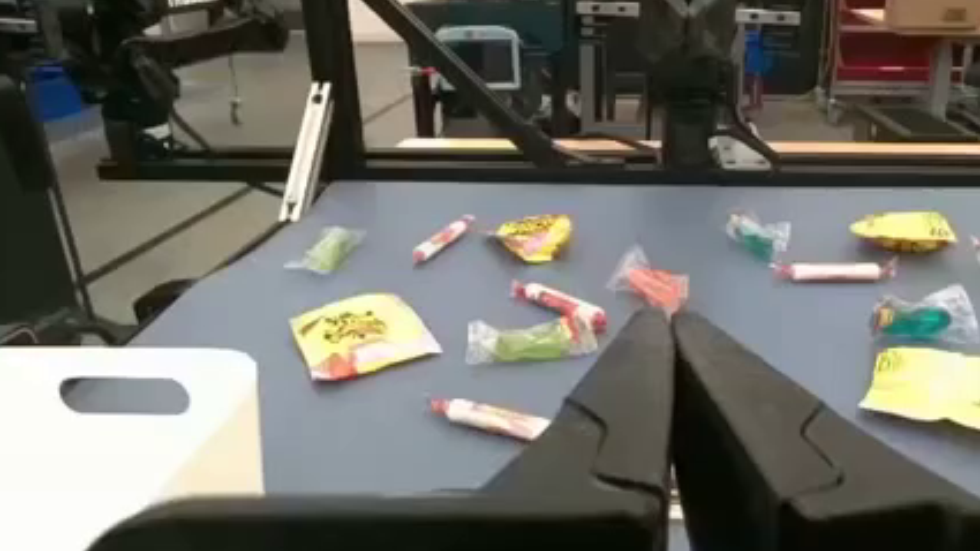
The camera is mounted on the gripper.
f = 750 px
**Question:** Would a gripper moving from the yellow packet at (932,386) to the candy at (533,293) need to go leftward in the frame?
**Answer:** Yes

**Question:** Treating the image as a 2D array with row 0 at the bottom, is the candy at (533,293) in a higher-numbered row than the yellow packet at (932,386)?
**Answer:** Yes

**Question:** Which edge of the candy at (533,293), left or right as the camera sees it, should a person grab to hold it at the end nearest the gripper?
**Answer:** Right

